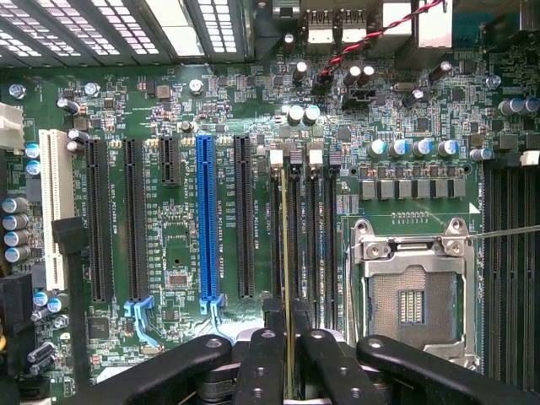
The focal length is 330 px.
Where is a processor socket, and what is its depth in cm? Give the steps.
Position in the image: (411, 295)
Edge pixels: (362, 295), (474, 291)
Span in the image = √((474 − 362)² + (295 − 291)²) = 112 px
Physical span ≈ 6.7 cm
Depth = focal length × physical span / span in the image = 330 × 6.7 / 112 = 19.7 cm
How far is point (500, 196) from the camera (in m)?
0.192
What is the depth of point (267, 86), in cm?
18.9
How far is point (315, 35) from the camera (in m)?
0.174
